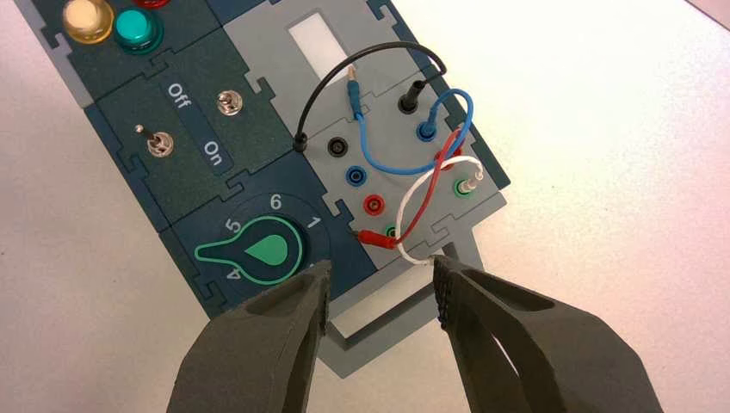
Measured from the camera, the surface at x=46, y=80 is 0.25 m away.
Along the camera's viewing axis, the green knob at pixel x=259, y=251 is 0.22 m out.
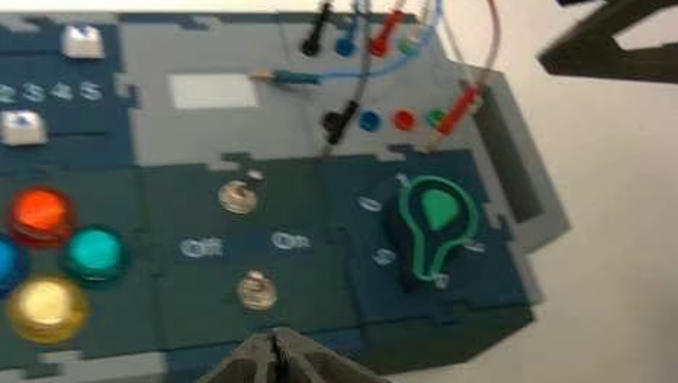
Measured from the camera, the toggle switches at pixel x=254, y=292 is 0.31 m away.
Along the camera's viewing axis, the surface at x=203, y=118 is 0.35 m out.
